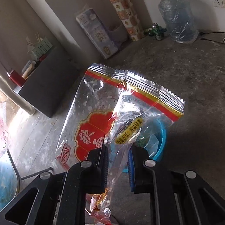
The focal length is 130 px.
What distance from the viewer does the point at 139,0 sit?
966 mm

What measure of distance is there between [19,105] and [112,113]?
62.84 inches

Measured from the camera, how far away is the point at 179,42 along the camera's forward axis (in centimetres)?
94.1

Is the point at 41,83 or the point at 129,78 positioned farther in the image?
the point at 41,83

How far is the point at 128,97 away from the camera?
0.12 metres

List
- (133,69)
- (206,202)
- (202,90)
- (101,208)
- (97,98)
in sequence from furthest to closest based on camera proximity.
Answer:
(133,69), (202,90), (97,98), (101,208), (206,202)

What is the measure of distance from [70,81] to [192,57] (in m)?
1.13

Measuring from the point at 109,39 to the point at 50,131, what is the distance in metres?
1.01

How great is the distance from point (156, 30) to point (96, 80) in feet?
3.84

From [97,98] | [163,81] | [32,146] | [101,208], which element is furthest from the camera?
[32,146]

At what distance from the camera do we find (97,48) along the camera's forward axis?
121.5 centimetres

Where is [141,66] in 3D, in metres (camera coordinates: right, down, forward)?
(0.226, -0.358, 0.996)

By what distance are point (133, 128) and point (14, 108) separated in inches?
102.44

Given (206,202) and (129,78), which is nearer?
(206,202)

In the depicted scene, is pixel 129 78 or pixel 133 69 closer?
pixel 129 78

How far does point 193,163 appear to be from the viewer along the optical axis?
0.50 m

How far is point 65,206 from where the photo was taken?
48mm

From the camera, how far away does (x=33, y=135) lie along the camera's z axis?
1235 mm

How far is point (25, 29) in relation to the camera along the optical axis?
96.6cm

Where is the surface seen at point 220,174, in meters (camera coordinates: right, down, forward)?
(0.466, 0.281, 0.396)

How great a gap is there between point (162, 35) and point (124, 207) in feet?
4.44

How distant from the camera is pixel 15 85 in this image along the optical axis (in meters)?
1.13

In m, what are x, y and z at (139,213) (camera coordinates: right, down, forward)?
(0.118, 0.467, 0.485)
